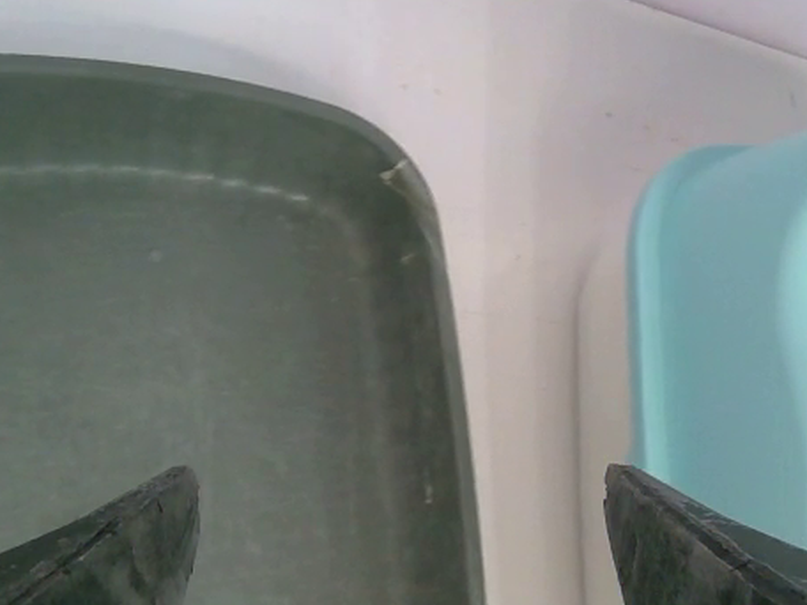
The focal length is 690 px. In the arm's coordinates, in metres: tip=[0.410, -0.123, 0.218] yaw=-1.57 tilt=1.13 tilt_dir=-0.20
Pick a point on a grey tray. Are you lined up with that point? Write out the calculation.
Grey tray: pixel (119, 273)
Going straight down, the gripper lands at: (248, 520)
Offset right in the picture ≈ -0.066 m
Offset up in the picture ≈ 0.115 m
Picture right, in the arm's axes = (cos(yaw), sin(yaw)) = (cos(-1.57), sin(-1.57)) = (0.001, -1.000)
Picture up, in the arm's axes = (-sin(yaw), cos(yaw)) = (1.000, 0.001)
Move = offset right * picture right + offset up * picture up = -0.066 * (0.001, -1.000) + 0.115 * (1.000, 0.001) = (0.115, 0.066) m
New position = tip + move = (0.410, -0.123) + (0.115, 0.066) = (0.525, -0.057) m
Distance to move = sqrt(0.115^2 + 0.066^2) = 0.133 m
Lined up (within 0.02 m)? 0.133 >= 0.02, so no
